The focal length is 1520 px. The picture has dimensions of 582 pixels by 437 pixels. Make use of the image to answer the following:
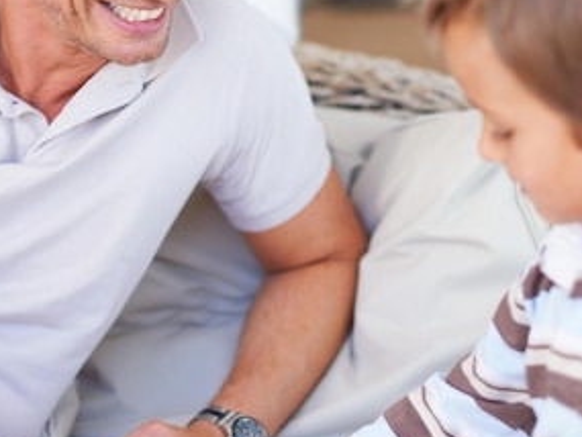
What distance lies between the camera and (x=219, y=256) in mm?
2140

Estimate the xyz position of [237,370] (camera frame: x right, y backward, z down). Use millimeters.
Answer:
(-70, -1996, 199)

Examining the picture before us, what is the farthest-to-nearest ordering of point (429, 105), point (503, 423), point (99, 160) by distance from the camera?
point (429, 105) → point (99, 160) → point (503, 423)

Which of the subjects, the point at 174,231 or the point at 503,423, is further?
the point at 174,231

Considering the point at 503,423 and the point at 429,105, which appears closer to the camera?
the point at 503,423

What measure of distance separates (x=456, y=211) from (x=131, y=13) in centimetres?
49

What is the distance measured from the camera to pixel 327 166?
6.66 ft

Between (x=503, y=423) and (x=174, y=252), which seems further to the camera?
(x=174, y=252)

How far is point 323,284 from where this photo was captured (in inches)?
79.4

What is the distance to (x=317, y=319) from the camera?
1992mm

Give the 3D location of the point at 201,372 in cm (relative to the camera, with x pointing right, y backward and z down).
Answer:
(-12, -211, 21)

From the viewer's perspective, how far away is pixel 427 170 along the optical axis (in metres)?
2.02

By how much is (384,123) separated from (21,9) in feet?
1.93

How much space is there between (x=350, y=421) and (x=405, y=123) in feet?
1.59

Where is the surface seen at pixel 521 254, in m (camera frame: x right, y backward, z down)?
(0.29, -1.89, 0.04)

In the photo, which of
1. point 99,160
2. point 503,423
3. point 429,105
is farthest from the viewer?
point 429,105

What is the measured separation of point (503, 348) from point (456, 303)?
502 millimetres

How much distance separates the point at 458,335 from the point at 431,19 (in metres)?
0.70

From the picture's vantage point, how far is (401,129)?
2.16m

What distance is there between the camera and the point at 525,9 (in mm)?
1146

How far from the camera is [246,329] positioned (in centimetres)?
206

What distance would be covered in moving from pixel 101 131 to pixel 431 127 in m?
0.49

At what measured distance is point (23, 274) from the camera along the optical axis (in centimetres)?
184
